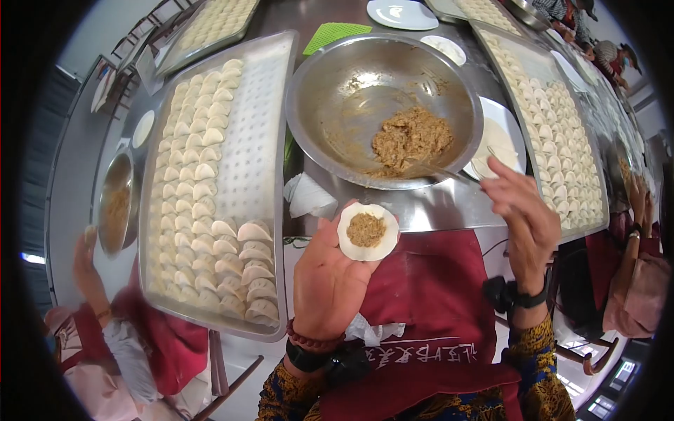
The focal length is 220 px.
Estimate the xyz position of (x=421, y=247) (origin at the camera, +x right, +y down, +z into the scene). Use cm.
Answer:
(15.2, 7.2, 42.3)

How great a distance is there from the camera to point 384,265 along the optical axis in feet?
1.305

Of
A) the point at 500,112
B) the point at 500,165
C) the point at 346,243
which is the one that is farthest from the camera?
the point at 500,112

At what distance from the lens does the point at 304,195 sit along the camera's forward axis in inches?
12.26

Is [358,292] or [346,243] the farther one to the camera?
[346,243]

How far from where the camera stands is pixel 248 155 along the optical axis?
0.344 metres

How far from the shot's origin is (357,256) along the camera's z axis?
243 millimetres

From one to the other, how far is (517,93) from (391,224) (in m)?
0.456

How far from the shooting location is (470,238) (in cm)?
41.5

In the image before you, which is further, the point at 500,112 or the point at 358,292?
the point at 500,112

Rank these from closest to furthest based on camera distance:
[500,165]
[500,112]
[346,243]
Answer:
[500,165]
[346,243]
[500,112]

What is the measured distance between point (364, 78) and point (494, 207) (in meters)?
0.324

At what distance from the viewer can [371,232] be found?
25.1 cm

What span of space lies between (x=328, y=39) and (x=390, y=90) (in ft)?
0.702

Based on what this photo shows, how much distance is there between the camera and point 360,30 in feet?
1.245

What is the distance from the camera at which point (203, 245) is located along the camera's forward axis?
11.93 inches

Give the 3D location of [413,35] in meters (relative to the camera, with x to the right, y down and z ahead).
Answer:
(0.163, -0.441, 0.382)

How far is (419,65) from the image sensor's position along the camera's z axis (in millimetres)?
306

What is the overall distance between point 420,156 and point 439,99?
122 mm

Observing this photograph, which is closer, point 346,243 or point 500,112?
point 346,243

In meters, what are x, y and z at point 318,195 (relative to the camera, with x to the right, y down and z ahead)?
(-0.044, -0.024, 0.317)

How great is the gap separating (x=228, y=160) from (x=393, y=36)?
372 millimetres

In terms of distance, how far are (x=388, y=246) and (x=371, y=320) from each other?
0.159 m
